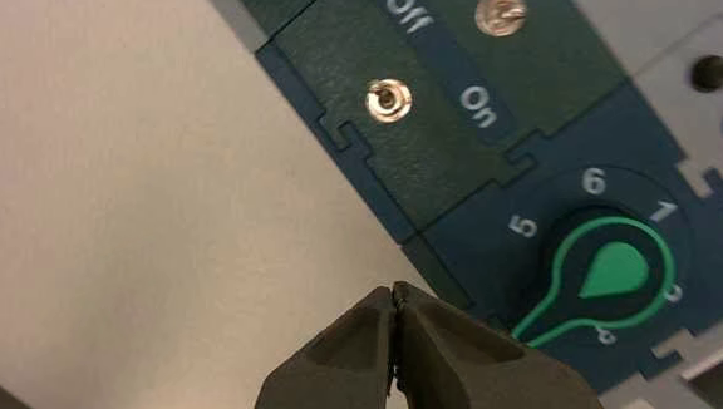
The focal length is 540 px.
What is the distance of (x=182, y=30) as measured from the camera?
309 millimetres

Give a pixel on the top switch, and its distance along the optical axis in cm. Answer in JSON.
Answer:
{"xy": [500, 10], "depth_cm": 20.2}

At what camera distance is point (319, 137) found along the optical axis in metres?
0.219

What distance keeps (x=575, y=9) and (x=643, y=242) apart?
0.089 m

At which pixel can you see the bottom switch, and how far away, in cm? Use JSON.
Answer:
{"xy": [387, 100], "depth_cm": 21.2}

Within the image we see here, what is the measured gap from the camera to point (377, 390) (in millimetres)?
80

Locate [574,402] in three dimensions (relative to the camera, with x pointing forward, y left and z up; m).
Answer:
(0.075, -0.030, -0.028)

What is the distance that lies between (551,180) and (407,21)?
0.273 ft

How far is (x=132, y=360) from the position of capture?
0.347 m

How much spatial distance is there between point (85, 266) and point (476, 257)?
0.256 metres

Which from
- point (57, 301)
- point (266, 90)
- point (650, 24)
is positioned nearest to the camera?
point (650, 24)

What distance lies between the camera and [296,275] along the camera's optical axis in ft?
1.055

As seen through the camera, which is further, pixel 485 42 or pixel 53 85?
pixel 53 85

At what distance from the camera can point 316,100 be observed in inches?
8.55

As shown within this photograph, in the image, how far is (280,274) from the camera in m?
0.323

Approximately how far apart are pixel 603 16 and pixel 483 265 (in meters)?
0.104

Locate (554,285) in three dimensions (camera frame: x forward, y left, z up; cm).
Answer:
(19.3, -7.0, -2.9)

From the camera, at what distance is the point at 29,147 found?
333 millimetres

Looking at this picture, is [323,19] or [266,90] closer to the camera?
[323,19]

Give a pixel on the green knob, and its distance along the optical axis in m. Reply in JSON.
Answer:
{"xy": [613, 271], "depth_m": 0.190}
